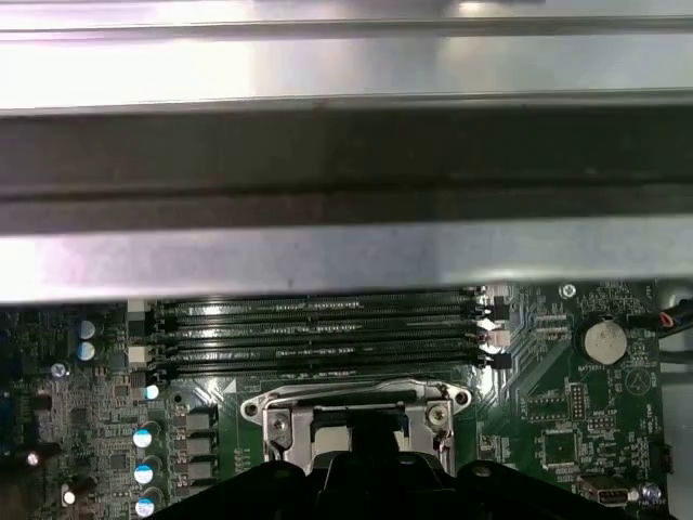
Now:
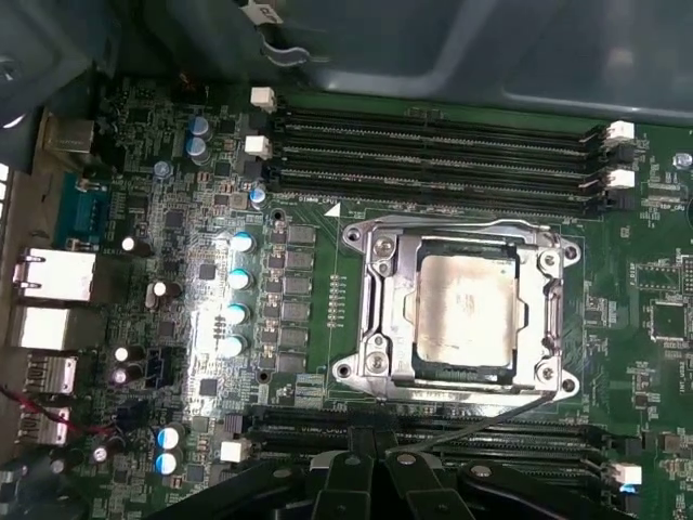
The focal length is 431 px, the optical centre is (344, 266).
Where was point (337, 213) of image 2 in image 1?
[234, 390]
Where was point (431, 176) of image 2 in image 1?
[319, 343]
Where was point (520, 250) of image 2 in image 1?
[408, 410]
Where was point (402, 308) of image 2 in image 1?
hidden
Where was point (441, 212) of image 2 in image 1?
[333, 375]
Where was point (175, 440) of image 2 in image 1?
out of view
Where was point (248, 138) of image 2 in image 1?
[130, 348]
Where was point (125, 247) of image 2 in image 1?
[30, 463]
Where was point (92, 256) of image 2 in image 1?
out of view
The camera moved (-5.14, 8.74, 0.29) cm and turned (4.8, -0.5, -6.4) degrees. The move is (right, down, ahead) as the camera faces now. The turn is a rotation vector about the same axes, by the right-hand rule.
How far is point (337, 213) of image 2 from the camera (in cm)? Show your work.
Match in image 1: (234, 390)
Lens distortion: small
Corrected for the turn = (234, 390) rotated by (-4.8, 0.5, 6.4) degrees = (220, 416)
Parallax in y = 416 − 213 = 203 px
Pixels from centre = 416 − 266 = 150 px
Depth = (focal length × move down − pixels from centre × move ahead) ÷ parallax = (431 × 8.74 − 150 × 0.29) ÷ 203 = (3766.94 − 43.5) ÷ 203 = 3723.44 ÷ 203 = 18.3 cm
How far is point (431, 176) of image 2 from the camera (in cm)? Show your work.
Match in image 1: (319, 343)
Lens distortion: small
Corrected for the turn = (319, 343) rotated by (-4.8, 0.5, 6.4) degrees = (312, 378)
Parallax in y = 378 − 176 = 202 px
Pixels from centre = 378 − 266 = 112 px
Depth = (focal length × move down − pixels from centre × move ahead) ÷ parallax = (431 × 8.74 − 112 × 0.29) ÷ 202 = (3766.94 − 32.48) ÷ 202 = 3734.46 ÷ 202 = 18.5 cm
